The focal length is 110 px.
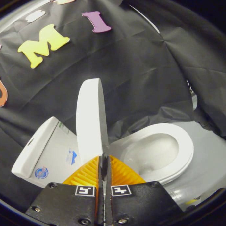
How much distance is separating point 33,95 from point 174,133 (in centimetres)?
106.4

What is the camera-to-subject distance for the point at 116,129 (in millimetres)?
1146

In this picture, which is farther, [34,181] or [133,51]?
[133,51]

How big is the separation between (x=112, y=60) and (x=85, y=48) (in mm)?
247

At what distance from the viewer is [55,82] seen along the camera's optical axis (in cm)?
74.7

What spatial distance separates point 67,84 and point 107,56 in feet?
1.384

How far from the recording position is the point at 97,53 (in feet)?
2.324

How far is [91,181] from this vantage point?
7.8 centimetres

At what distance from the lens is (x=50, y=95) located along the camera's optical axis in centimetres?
78.7

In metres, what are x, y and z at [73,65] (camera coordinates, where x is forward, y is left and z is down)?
(0.716, 0.303, -0.428)

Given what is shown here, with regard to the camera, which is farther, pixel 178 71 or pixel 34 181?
pixel 178 71

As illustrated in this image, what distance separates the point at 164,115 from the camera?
39.94 inches

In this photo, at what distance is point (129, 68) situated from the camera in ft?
2.736

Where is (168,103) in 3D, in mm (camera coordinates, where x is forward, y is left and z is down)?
(956, -555, -106)

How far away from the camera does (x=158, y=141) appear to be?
0.441 metres

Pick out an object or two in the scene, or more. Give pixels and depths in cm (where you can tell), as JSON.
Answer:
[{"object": "white toilet lid", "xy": [89, 120]}, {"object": "lid slab", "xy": [33, 149], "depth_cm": 24.4}, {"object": "bowl", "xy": [155, 152]}, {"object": "seat ring", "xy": [185, 159]}, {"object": "tank", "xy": [46, 152], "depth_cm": 29.2}]

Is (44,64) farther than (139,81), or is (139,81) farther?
(139,81)

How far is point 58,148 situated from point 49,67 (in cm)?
71.3
